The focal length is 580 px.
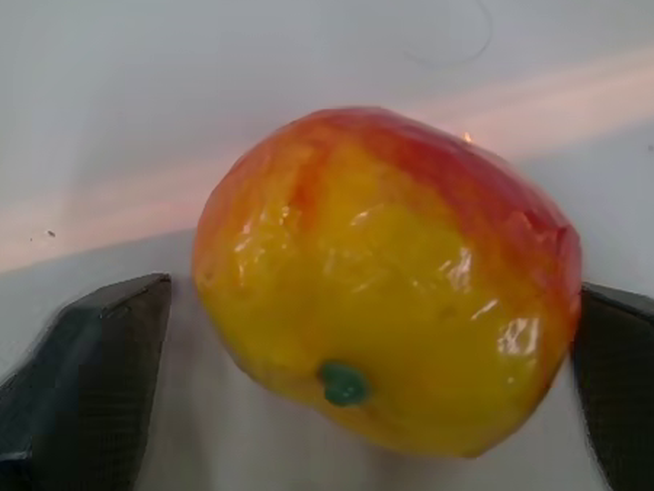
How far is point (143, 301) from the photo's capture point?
8.3 centimetres

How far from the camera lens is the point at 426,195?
0.237ft

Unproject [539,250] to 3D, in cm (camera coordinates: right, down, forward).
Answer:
(2.8, 0.1, 7.7)

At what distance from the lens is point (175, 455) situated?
96 millimetres

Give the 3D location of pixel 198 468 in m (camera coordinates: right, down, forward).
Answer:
(-0.022, 0.038, 0.096)

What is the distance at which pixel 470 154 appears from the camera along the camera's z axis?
82 mm

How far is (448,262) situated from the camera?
0.226ft

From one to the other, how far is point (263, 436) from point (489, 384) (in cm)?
4.7

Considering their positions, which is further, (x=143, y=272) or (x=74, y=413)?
(x=143, y=272)

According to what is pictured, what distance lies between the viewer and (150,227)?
12.1cm

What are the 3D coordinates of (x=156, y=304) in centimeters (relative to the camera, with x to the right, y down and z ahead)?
(-2.6, 0.9, 8.7)

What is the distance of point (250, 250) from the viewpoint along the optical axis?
78mm

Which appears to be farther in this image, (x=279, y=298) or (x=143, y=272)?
(x=143, y=272)

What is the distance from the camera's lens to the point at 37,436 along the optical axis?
5.8cm

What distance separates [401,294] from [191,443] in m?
0.05

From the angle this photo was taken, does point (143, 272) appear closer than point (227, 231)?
No

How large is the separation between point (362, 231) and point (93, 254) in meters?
0.07

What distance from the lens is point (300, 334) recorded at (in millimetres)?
77

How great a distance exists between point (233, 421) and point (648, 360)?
6.6 centimetres

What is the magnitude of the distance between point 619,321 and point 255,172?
0.177 ft

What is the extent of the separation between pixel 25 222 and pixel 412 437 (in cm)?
9.1
